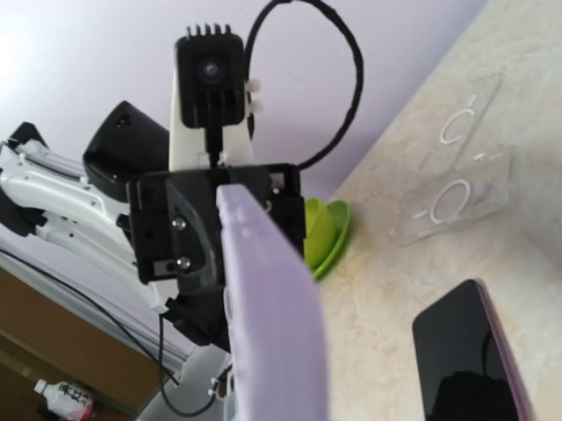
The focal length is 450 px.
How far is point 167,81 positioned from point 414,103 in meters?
0.398

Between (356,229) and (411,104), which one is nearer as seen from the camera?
(356,229)

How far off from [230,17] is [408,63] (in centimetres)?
30.8

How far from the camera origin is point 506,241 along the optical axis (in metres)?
0.344

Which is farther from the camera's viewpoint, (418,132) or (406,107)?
(406,107)

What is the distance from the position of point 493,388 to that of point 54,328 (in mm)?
1557

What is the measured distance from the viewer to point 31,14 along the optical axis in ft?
2.125

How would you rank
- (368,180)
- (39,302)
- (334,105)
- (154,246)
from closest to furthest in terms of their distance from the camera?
1. (154,246)
2. (368,180)
3. (334,105)
4. (39,302)

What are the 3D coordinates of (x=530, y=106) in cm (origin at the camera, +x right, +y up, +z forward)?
(25.8, 10.6, 41.2)

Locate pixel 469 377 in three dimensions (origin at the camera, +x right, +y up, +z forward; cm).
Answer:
(13.4, -11.6, 28.6)

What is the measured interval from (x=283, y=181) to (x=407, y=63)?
1.832 feet

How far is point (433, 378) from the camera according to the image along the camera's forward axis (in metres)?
0.315

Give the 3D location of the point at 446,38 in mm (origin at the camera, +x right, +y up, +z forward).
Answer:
(292, 298, 715)

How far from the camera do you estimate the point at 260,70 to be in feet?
2.351

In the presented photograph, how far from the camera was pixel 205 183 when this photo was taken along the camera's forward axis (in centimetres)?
22.1

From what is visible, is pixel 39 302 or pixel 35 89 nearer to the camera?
pixel 35 89

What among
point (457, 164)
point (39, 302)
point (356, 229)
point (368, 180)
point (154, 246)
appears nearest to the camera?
point (154, 246)

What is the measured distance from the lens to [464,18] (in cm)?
70.5

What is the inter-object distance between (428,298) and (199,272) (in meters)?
0.251

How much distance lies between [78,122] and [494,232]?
652 millimetres

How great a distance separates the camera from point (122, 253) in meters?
0.520

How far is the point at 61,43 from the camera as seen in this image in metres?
0.668

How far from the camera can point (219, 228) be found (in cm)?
18.7
